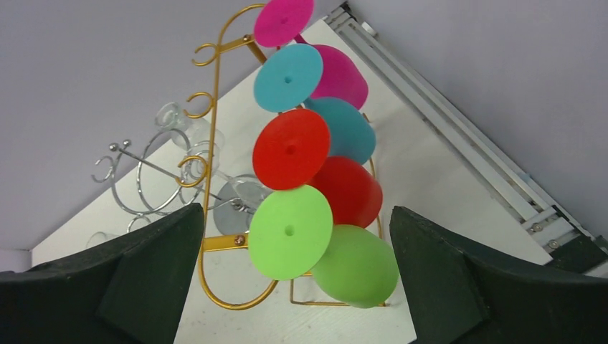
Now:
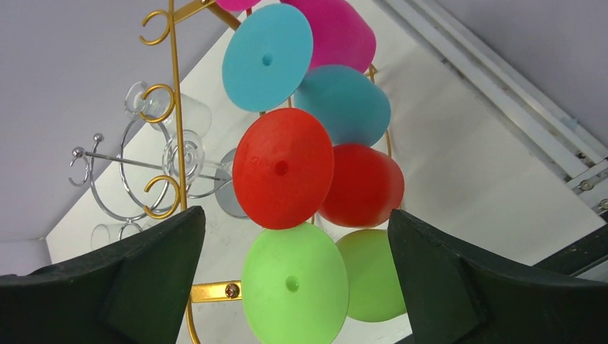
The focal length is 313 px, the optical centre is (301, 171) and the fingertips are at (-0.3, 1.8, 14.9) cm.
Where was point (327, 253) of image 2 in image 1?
[319, 207]
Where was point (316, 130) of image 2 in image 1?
[319, 124]
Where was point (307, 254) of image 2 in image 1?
[304, 209]
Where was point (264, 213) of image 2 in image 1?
[274, 179]
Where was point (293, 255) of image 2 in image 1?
[293, 210]
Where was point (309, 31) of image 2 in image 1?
[321, 63]
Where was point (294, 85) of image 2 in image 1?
[305, 96]
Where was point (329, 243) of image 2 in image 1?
[322, 200]
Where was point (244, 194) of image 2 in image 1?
[260, 165]
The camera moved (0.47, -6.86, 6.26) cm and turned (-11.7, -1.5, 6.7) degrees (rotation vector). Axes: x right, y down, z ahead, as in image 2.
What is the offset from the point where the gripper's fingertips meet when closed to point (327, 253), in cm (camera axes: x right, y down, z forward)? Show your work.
Match in image 1: (319, 207)
Lens distortion: small
With the camera's turn undone = (319, 207) rotated by (11.7, 1.5, -6.7) degrees = (328, 140)
Disparity in y = 140 - 253 = -113 px
Pixels from centre = 140 - 171 = -31 px
Depth = (focal length · move down - pixels from centre · move ahead) / disparity = (313 · (-6.86) - (-31) · 6.26) / (-113) = (-2147.18 - (-194.06)) / (-113) = -1953.12 / (-113) = 17.3 cm
Right of the camera = (x - centre x) · depth / focal length = (327 - 301) · 17.3 / 313 = 1.4 cm
Down from the camera = (y - centre y) · depth / focal length = (253 - 171) · 17.3 / 313 = 4.5 cm
From the fingertips = (right, down, depth) - fingertips = (1.4, 4.5, 17.3) - (-0.3, 1.8, 14.9) = (1.7, 2.7, 2.4) cm
Would the fingertips close on that exact spot? no
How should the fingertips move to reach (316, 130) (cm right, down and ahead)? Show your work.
Match in image 1: (319, 124)
Lens distortion: small
With the camera's turn undone = (319, 124) rotated by (11.7, 1.5, -6.7) degrees = (319, 53)
Disparity in y = 53 - 130 = -77 px
Pixels from centre = 53 - 171 = -118 px
Depth = (focal length · move down - pixels from centre · move ahead) / disparity = (313 · (-6.86) - (-118) · 6.26) / (-77) = (-2147.18 - (-738.68)) / (-77) = -1408.5 / (-77) = 18.3 cm
Right of the camera = (x - centre x) · depth / focal length = (316 - 301) · 18.3 / 313 = 0.9 cm
Down from the camera = (y - centre y) · depth / focal length = (130 - 171) · 18.3 / 313 = -2.4 cm
From the fingertips = (right, down, depth) - fingertips = (0.9, -2.4, 18.3) - (-0.3, 1.8, 14.9) = (1.2, -4.2, 3.4) cm
Would the fingertips close on that exact spot? no
